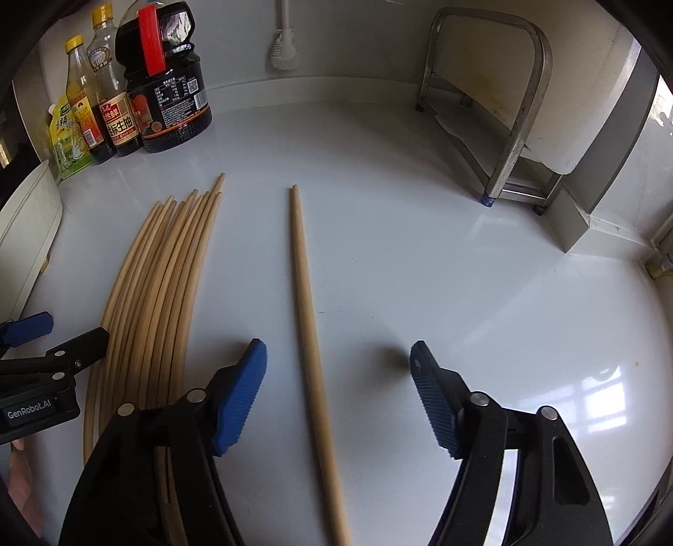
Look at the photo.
camera to the spot at pixel 489,345 longer than camera to the spot at pixel 249,210? Answer: nope
Compare the depth of the spot at pixel 442,477 and the spot at pixel 174,112. Which is farther? Answer: Out of the spot at pixel 442,477 and the spot at pixel 174,112, the one further from the camera is the spot at pixel 174,112.
Can you estimate how far the spot at pixel 178,394 is from the spot at pixel 354,353? Answer: The straight-line distance between the spot at pixel 354,353 and the spot at pixel 178,394 is 93 millimetres.
distance from the spot at pixel 174,112 to the spot at pixel 226,213? Answer: The straight-line distance between the spot at pixel 174,112 and the spot at pixel 226,213 is 182 millimetres.
Depth estimate for the spot at pixel 226,213, please. Answer: Seen from the camera, the spot at pixel 226,213 lies at a depth of 172 millimetres.
From the viewpoint of this shot, is the spot at pixel 354,353 under 300 millimetres away? Answer: yep
dist the spot at pixel 489,345 to the spot at pixel 249,210? Answer: As the crow flies, the spot at pixel 489,345 to the spot at pixel 249,210 is 181 millimetres.
For this image, is the spot at pixel 178,394 less than 200 millimetres away from the camera? Answer: yep
